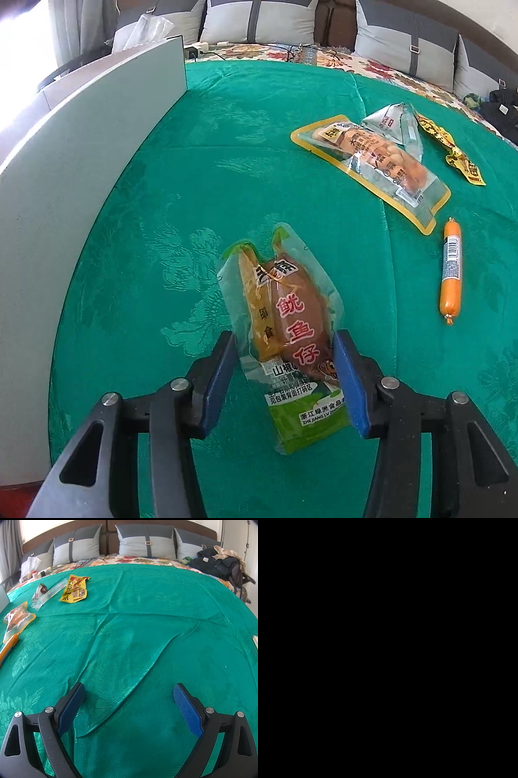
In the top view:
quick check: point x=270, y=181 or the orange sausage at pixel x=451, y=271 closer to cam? the orange sausage at pixel x=451, y=271
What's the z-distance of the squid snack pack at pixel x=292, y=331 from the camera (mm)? 108 millimetres
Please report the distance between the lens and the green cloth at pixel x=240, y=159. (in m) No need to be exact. 0.21 metres
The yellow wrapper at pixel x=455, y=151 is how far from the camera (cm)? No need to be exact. 23 centimetres
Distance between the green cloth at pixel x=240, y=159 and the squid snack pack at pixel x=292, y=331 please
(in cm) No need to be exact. 16 centimetres
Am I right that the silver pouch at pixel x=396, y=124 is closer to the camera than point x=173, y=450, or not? no
